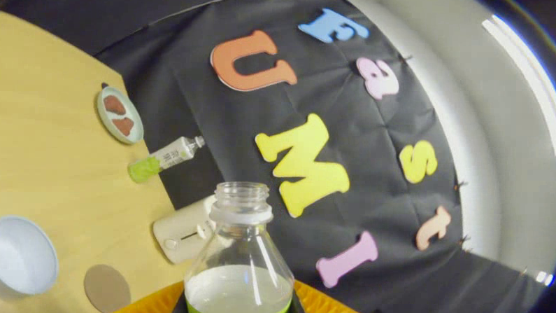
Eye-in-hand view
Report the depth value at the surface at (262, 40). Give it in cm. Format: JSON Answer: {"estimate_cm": 82.8}
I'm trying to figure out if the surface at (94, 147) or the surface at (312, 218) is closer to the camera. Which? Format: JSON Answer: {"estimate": "surface at (94, 147)"}
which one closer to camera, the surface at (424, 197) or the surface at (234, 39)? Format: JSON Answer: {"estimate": "surface at (234, 39)"}
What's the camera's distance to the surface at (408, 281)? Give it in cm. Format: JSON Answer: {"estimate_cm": 86.0}
